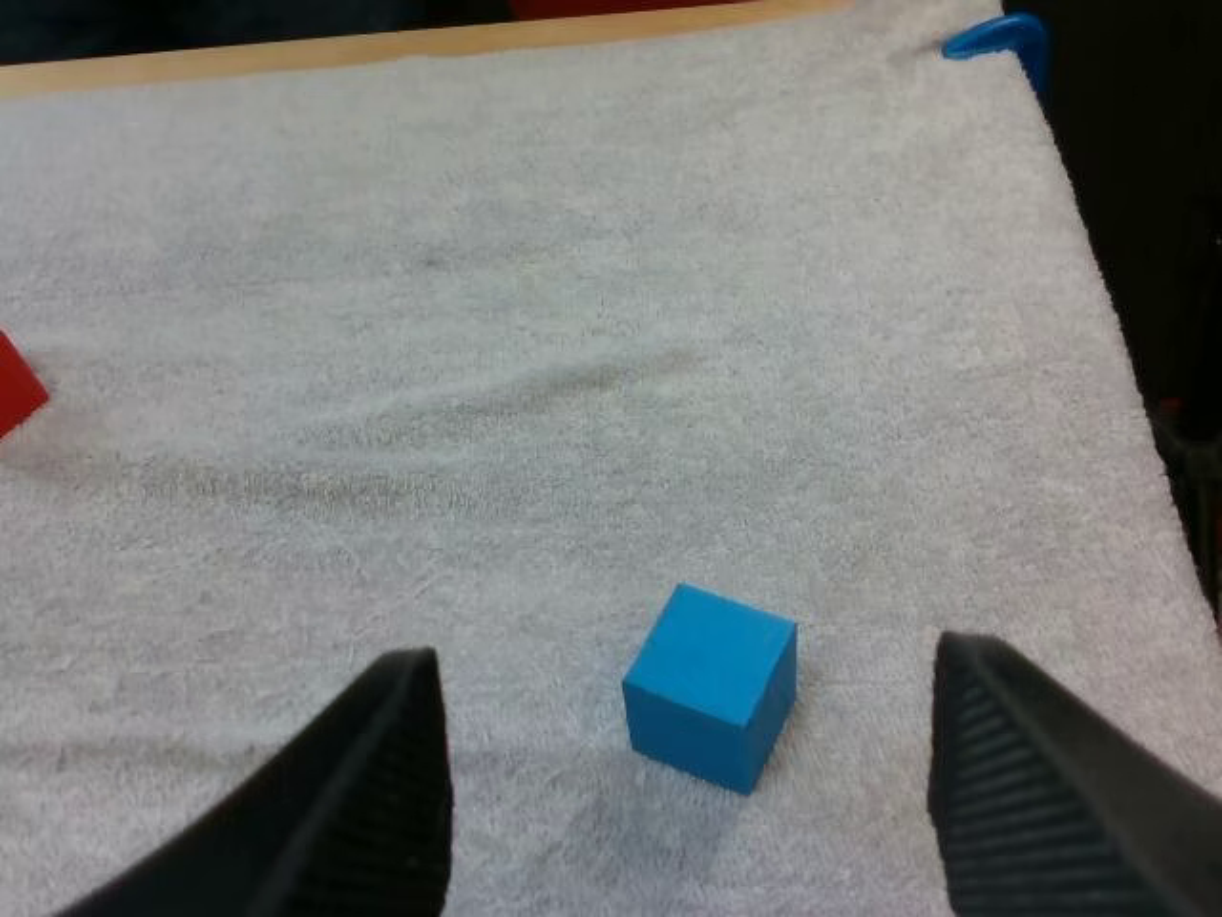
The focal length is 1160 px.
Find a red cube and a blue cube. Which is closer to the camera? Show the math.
Red cube: at (16, 388), depth ≈ 48.4 cm
Blue cube: at (711, 684), depth ≈ 32.9 cm
Depths: 32.9 < 48.4
Answer: blue cube
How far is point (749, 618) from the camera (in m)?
0.343
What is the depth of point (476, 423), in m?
0.464
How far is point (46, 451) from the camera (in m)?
0.477
